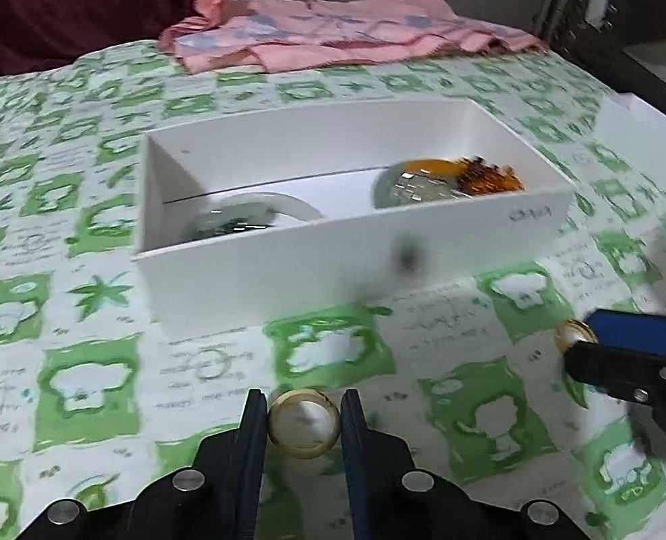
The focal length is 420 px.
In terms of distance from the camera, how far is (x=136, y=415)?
125 mm

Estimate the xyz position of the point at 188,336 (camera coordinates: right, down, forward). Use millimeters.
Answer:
(-55, 25, 149)

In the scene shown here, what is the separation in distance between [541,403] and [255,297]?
11.5cm

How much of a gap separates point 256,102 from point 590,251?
0.846ft

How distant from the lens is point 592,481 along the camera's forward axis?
11.4 cm

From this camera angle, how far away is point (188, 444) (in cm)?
12.0

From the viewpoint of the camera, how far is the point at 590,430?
129 mm

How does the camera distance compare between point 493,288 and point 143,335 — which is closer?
point 143,335

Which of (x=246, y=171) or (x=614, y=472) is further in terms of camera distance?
(x=246, y=171)

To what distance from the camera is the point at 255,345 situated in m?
0.150

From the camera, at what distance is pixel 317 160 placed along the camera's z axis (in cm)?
22.3

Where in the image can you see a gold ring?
[304, 421]

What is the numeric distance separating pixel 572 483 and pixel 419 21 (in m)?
0.589

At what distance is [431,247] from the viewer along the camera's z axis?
6.26 inches

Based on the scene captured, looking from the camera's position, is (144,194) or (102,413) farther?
(144,194)

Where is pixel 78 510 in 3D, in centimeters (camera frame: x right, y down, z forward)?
(-5.0, 4.7, 6.0)

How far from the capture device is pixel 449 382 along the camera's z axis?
5.63 inches

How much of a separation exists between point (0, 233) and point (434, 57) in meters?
0.452
